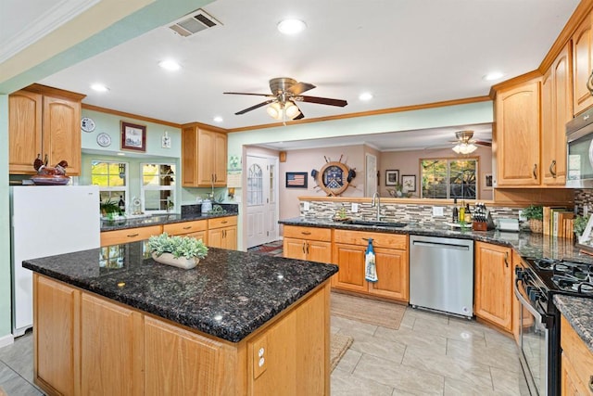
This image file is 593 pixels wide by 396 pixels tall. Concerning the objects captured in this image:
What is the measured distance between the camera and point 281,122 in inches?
180

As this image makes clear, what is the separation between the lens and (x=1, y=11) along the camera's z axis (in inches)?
69.0

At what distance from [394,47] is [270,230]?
5.43 meters

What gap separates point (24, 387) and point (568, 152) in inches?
156

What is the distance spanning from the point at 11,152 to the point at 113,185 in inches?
62.4

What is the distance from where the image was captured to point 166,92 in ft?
10.4

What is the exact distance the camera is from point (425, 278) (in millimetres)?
3143

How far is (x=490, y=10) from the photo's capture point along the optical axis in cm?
171

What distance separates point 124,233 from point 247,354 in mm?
3170

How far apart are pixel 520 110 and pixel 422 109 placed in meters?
1.05

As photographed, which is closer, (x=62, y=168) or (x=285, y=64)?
(x=285, y=64)

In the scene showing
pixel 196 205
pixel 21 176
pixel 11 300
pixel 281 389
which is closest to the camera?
pixel 281 389

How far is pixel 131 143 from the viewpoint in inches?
163

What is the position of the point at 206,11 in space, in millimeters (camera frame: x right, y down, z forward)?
(-518, -1068, 1711)

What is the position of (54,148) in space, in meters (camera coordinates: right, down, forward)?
(-2.53, -0.51, 3.11)

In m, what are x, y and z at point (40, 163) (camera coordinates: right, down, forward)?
(-2.47, -0.33, 2.88)

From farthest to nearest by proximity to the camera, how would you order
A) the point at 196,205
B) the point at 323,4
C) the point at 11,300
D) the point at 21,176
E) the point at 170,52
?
the point at 196,205
the point at 21,176
the point at 11,300
the point at 170,52
the point at 323,4

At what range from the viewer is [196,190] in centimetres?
523

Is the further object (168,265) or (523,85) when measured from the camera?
(523,85)

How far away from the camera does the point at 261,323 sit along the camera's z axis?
106 cm

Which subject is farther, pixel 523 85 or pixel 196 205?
pixel 196 205

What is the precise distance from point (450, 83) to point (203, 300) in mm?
2945

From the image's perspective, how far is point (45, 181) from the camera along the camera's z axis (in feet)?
9.27
